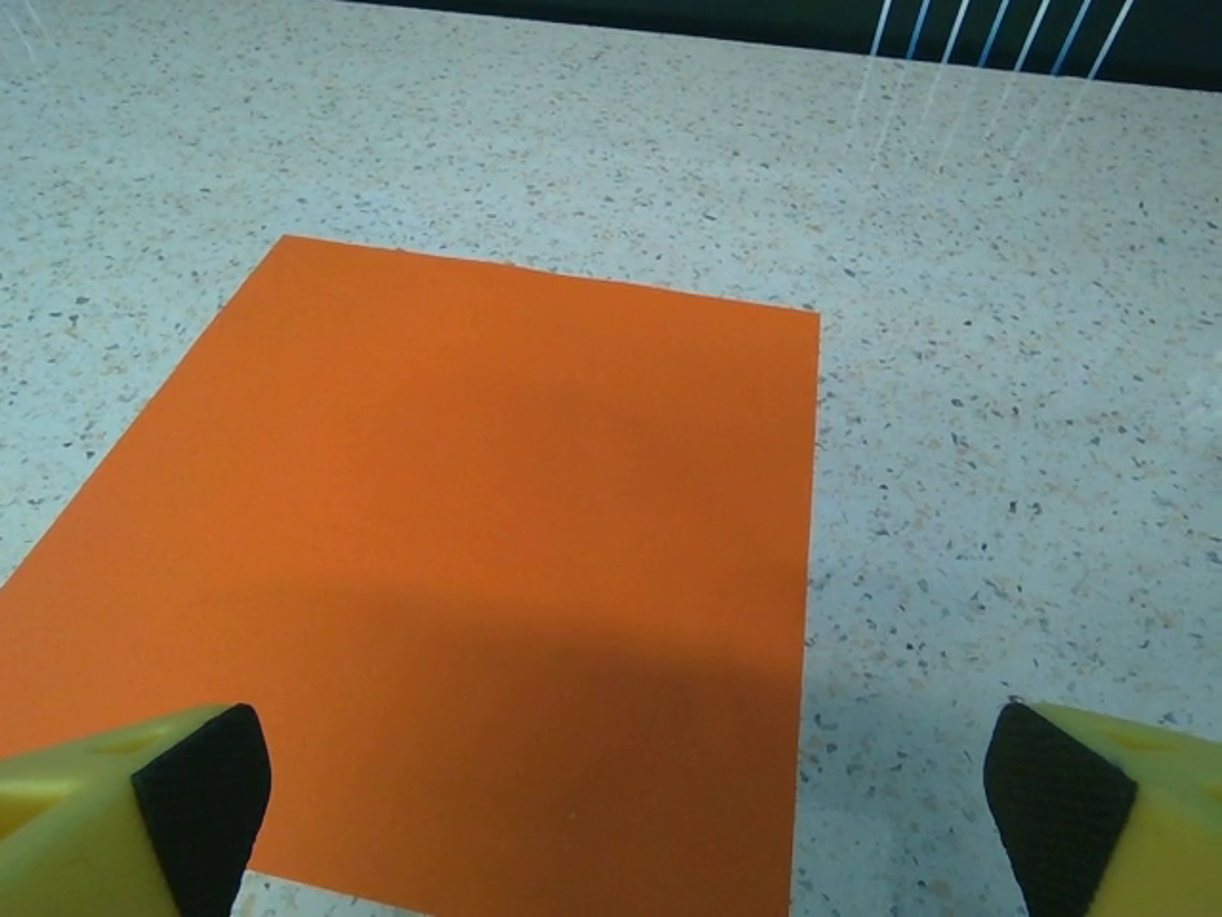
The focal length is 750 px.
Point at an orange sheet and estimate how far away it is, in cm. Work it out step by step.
Pixel: (468, 516)
Edges: (49, 534), (802, 635)
Size in the image = sqrt((802 - 49)**2 + (635 - 534)**2) = 760 px
Physical size ~ 19.6 cm
Depth = focal length * physical size / size in the image = 750 * 19.6 / 760 = 19.3 cm
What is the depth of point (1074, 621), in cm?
18.7
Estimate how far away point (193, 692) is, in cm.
17.0
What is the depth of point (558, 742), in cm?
16.5
